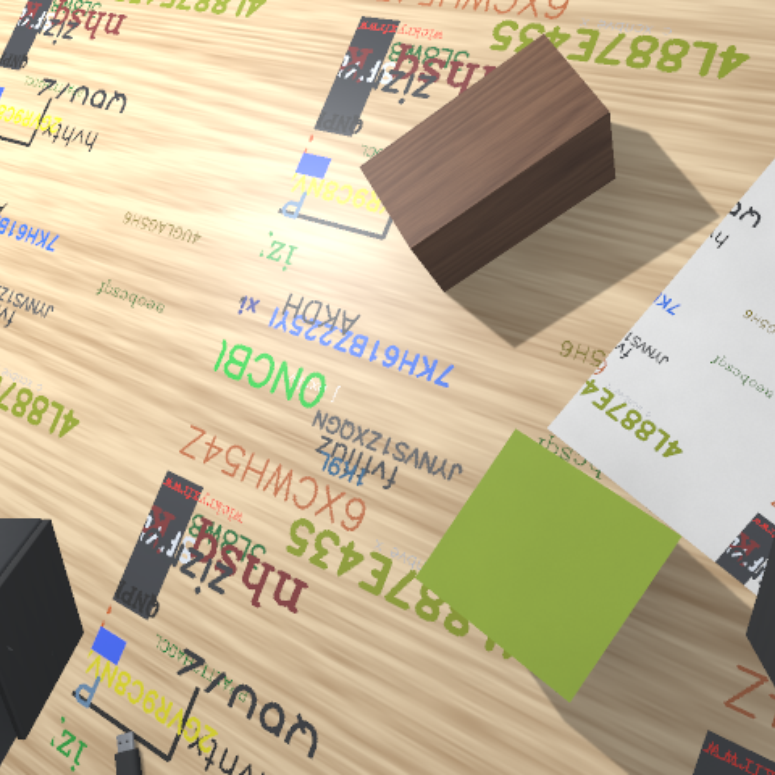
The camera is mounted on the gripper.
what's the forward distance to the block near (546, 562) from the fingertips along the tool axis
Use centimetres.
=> Around 7.9 cm.
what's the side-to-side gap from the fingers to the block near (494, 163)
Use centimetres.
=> Right 3.1 cm.
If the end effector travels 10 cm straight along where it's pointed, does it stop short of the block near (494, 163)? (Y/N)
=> Y.
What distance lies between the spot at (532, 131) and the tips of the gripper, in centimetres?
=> Around 19.7 cm.
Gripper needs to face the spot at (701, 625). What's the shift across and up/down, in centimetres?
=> Right 10.3 cm, down 10.7 cm.
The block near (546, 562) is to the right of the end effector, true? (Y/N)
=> Y.
